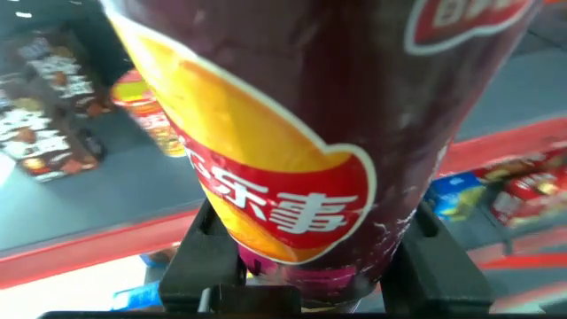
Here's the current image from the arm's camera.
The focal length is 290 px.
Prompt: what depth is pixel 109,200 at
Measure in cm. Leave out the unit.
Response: 33.9

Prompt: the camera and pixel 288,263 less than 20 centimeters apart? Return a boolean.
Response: True

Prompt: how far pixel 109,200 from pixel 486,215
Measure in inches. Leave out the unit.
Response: 30.6

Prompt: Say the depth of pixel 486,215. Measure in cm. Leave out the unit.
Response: 68.4

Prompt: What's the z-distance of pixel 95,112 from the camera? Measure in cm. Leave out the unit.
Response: 49.4

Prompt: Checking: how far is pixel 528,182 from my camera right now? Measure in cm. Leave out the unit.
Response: 61.6

